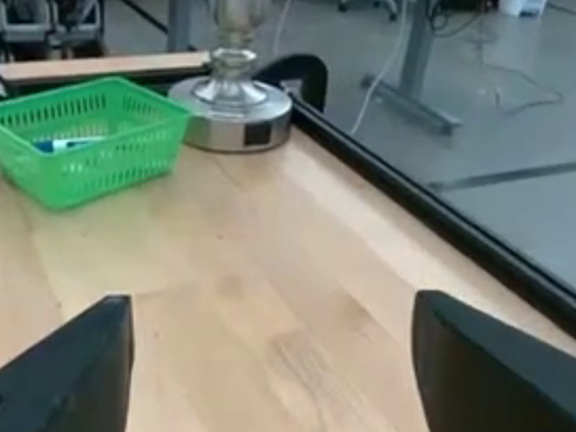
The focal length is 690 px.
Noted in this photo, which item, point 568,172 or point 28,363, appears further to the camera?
point 568,172

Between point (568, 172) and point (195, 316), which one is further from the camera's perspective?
point (568, 172)

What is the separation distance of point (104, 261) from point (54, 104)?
0.195 meters

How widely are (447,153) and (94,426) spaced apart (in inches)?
115.76

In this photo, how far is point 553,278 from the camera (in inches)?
19.44

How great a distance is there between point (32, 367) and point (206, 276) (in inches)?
15.48

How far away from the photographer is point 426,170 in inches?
108.66

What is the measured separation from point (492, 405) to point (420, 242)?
1.530 feet

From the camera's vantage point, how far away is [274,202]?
0.574m

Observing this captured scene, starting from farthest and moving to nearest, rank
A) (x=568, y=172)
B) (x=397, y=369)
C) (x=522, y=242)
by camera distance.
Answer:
1. (x=568, y=172)
2. (x=522, y=242)
3. (x=397, y=369)

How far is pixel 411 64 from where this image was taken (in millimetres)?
3186

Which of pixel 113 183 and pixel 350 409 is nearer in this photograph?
pixel 350 409

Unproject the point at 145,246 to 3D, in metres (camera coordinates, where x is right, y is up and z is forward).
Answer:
(-0.105, -0.022, 0.487)

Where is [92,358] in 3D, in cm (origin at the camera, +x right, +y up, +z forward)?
(-2.3, -1.7, 7.8)

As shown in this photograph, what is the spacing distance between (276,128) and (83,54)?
1.765 m

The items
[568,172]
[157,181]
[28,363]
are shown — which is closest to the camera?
[28,363]

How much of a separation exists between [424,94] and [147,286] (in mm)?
3232

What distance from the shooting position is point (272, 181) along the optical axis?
60.5cm

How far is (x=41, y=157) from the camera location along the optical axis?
1.598ft

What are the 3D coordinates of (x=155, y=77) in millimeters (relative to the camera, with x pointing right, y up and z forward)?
(-153, 159, 767)

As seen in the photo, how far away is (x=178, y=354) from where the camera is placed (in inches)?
15.55

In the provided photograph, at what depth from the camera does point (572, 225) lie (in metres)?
2.512

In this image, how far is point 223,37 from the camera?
0.641m
